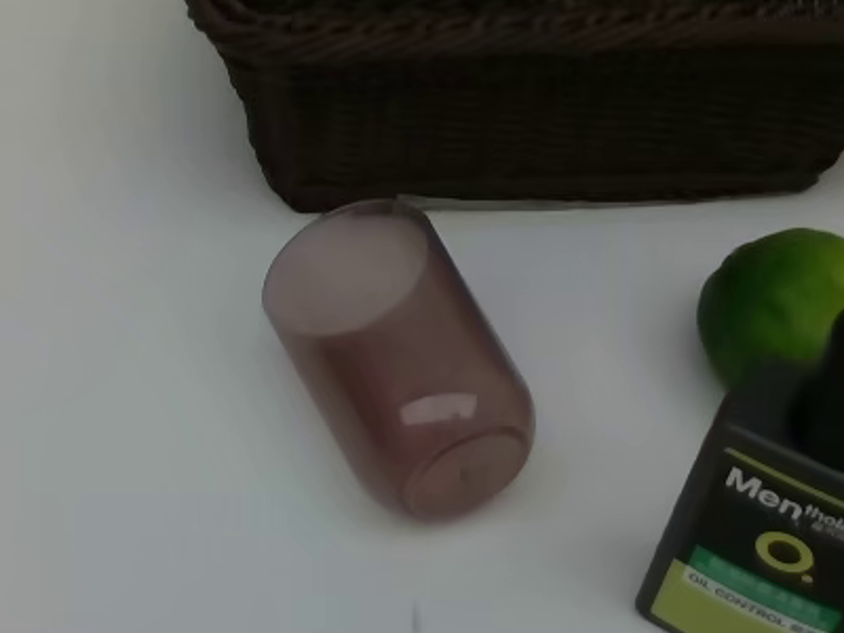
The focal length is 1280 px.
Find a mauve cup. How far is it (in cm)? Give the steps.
Pixel: (399, 387)
Edges: (317, 219), (484, 503)
Apparent size = sqrt((484 - 317)^2 + (503 - 219)^2) = 329 px
Physical size ≈ 11.3 cm
Distance from the camera = focal length * physical size / apparent size = 1280 * 11.3 / 329 = 44.0 cm
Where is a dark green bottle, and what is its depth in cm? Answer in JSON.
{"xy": [811, 522], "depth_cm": 34.0}
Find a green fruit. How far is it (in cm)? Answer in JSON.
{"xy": [788, 302], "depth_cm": 44.0}
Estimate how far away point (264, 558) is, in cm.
43.4
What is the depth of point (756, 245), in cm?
46.6
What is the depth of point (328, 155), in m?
0.500
